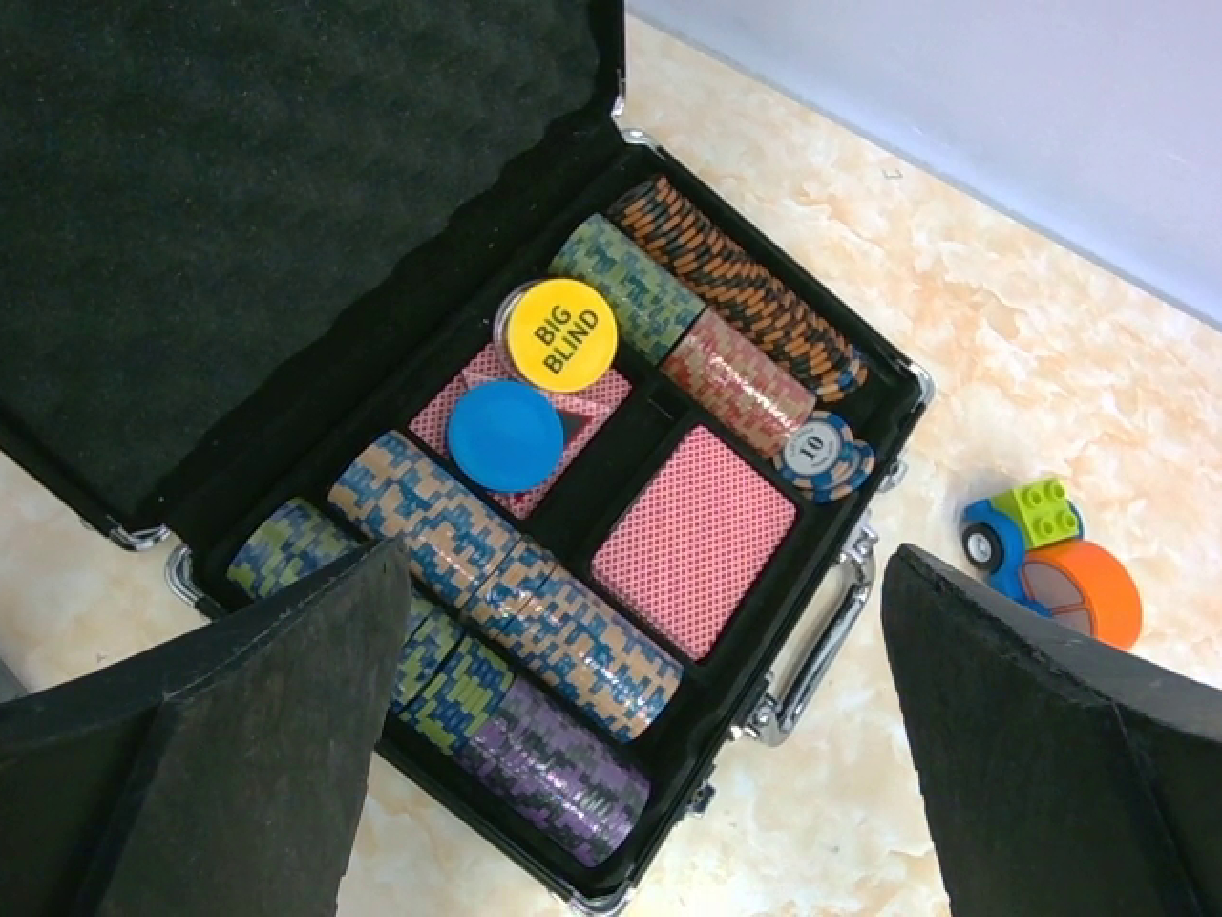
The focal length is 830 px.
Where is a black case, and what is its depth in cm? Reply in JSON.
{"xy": [188, 218], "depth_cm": 25.0}
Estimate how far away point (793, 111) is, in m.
0.509
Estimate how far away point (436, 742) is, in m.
0.297
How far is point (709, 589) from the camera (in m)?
0.365
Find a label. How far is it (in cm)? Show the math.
Position in the image: (560, 333)
Endpoints: (560, 279), (560, 390)
Apparent size = 390 − 279 = 111 px
Real size ≈ 4.9 cm
Distance from the camera = focal length × real size / apparent size = 830 × 4.9 / 111 = 36.6 cm
